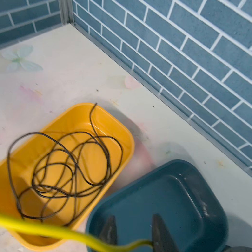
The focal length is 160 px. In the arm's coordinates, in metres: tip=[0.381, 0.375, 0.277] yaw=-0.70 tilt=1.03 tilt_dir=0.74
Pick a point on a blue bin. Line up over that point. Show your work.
Blue bin: pixel (210, 204)
Going straight down, the gripper lands at: (101, 233)
Offset right in the picture ~ 0.215 m
Offset up in the picture ~ 0.047 m
Picture right, in the arm's axes = (cos(yaw), sin(yaw)) = (cos(-0.70), sin(-0.70)) = (0.765, -0.644)
Picture up, in the arm's axes = (-sin(yaw), cos(yaw)) = (0.644, 0.765)
Move = offset right * picture right + offset up * picture up = 0.215 * (0.765, -0.644) + 0.047 * (0.644, 0.765) = (0.195, -0.103) m
New position = tip + move = (0.381, 0.375) + (0.195, -0.103) = (0.576, 0.272) m
Distance to move = sqrt(0.195**2 + (-0.103)**2) = 0.221 m
Lined up before moving (within 0.02 m)? 0.221 >= 0.02, so no
